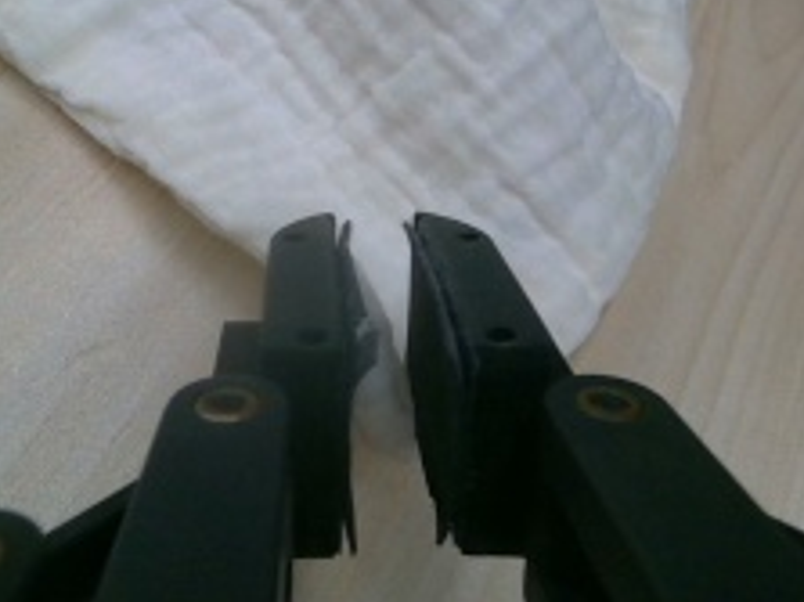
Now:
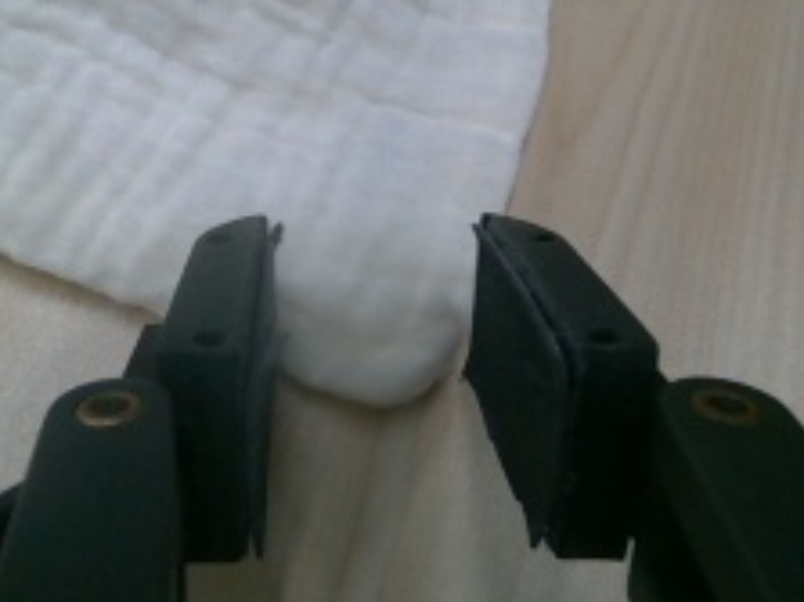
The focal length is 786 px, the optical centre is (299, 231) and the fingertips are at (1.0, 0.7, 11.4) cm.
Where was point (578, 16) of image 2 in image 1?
[738, 72]
